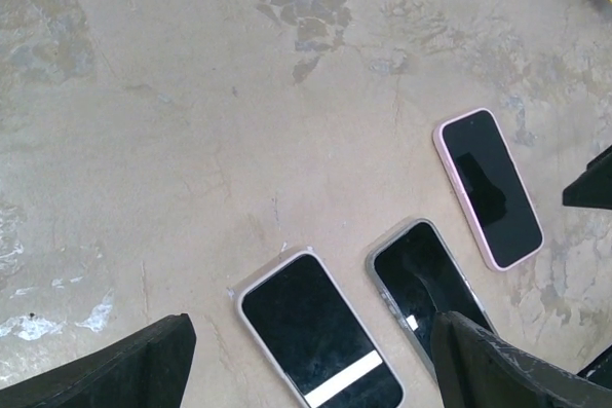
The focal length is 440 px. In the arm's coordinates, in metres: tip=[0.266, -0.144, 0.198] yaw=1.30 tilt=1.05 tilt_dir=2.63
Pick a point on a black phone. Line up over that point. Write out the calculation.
Black phone: at (413, 269)
Going straight down, the gripper lands at: (227, 323)
Offset right in the image ≈ 0.152 m
Offset up in the image ≈ 0.045 m
Image right, in the arm's axes = (cos(yaw), sin(yaw)) = (cos(1.30), sin(1.30)) = (0.267, 0.964)
Image up, in the arm's axes = (-sin(yaw), cos(yaw)) = (-0.964, 0.267)
Move = offset right × image right + offset up × image up = 0.152 × (0.267, 0.964) + 0.045 × (-0.964, 0.267) = (-0.003, 0.159) m
Goal = tip + move = (0.266, -0.144) + (-0.003, 0.159) = (0.263, 0.015) m
Distance to move = √((-0.003)² + 0.159²) = 0.159 m
Lined up already (within 0.02 m)? 0.159 ≥ 0.02, so no
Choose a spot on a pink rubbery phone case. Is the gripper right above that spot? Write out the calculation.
Pink rubbery phone case: at (437, 131)
Going straight down, the gripper lands at: (227, 323)
Offset right in the image ≈ 0.181 m
Offset up in the image ≈ 0.175 m
Image right, in the arm's axes = (cos(yaw), sin(yaw)) = (cos(1.30), sin(1.30)) = (0.267, 0.964)
Image up, in the arm's axes = (-sin(yaw), cos(yaw)) = (-0.964, 0.267)
Move = offset right × image right + offset up × image up = 0.181 × (0.267, 0.964) + 0.175 × (-0.964, 0.267) = (-0.120, 0.221) m
Goal = tip + move = (0.266, -0.144) + (-0.120, 0.221) = (0.146, 0.077) m
Distance to move = √((-0.120)² + 0.221²) = 0.251 m
Lined up (within 0.02 m)? 0.251 ≥ 0.02, so no
